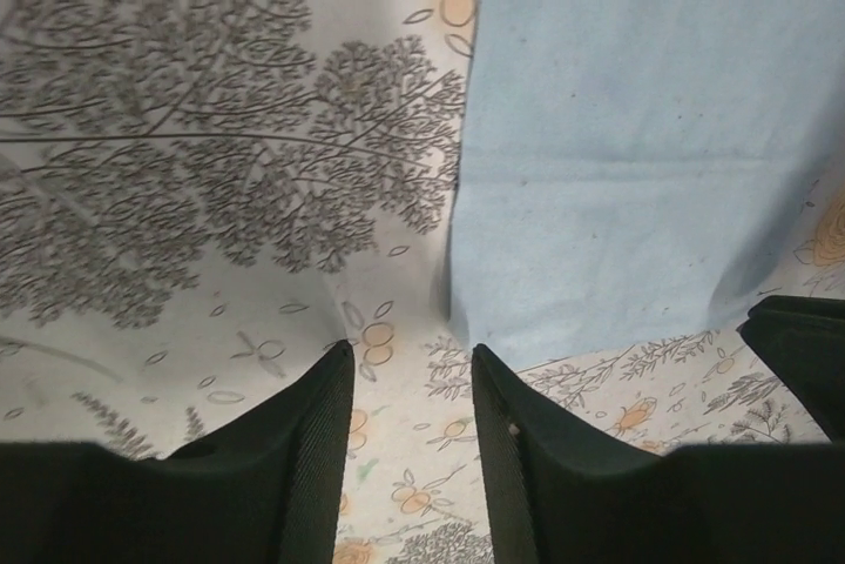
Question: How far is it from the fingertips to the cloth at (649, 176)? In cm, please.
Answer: 9.0 cm

